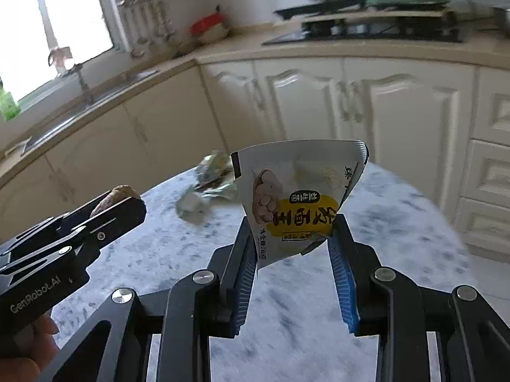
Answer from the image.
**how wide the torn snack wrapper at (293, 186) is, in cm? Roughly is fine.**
4 cm

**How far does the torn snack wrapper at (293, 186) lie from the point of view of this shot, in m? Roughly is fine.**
0.10 m

